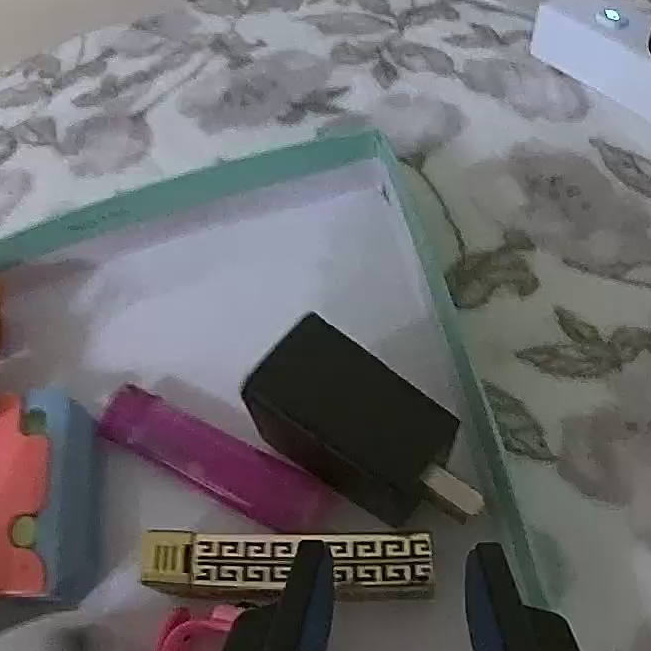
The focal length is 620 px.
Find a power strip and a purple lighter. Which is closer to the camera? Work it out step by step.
Power strip: pixel (642, 80), depth ≈ 24.5 cm
Purple lighter: pixel (213, 459), depth ≈ 17.9 cm
Comparison: 17.9 < 24.5
Closer to the camera: purple lighter
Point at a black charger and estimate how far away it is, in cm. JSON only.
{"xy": [352, 419], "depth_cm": 15.2}
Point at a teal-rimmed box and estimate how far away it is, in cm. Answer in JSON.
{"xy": [143, 202], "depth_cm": 21.4}
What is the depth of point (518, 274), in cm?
22.0
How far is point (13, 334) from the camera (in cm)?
21.7
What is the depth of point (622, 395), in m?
0.197
